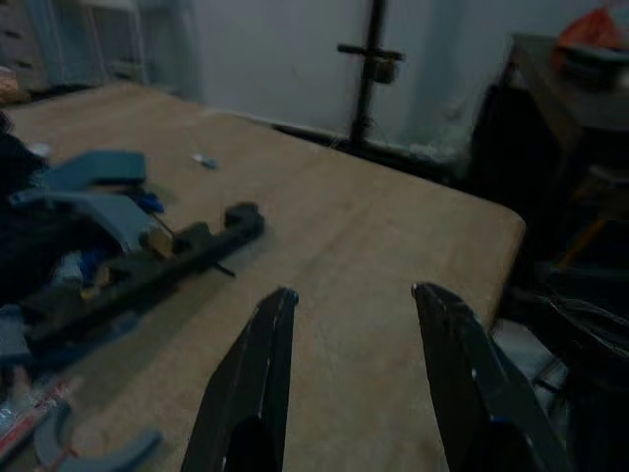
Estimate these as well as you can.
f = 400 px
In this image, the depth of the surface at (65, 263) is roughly 0.284 m.
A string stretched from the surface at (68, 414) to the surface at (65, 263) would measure 0.111 m.
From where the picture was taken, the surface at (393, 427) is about 0.231 m away.
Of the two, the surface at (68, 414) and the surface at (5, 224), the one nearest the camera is the surface at (68, 414).
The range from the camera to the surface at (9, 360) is 0.227 m.
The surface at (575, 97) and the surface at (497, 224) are 0.634 m apart.
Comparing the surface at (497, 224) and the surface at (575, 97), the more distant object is the surface at (575, 97).
